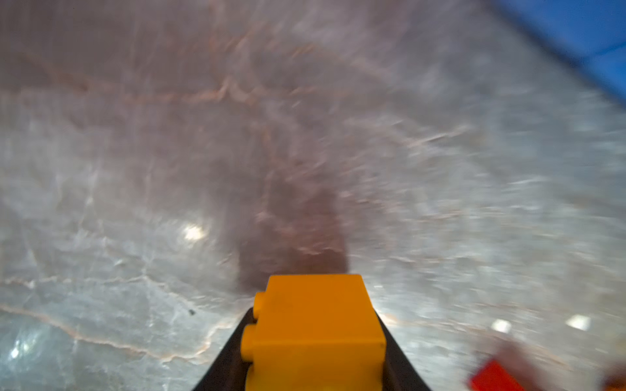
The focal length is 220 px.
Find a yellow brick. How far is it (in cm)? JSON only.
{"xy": [315, 338], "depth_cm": 6.6}
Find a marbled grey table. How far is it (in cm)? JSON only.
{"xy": [135, 203], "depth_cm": 9.7}
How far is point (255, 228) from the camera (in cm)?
10.3
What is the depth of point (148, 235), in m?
0.100
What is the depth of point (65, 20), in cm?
8.3
